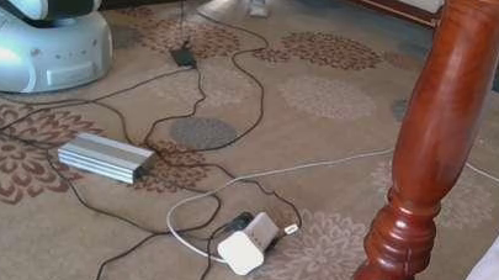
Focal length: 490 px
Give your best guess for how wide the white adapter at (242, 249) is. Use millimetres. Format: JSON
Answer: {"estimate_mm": 93}
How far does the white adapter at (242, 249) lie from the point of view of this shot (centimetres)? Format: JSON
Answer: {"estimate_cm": 122.1}
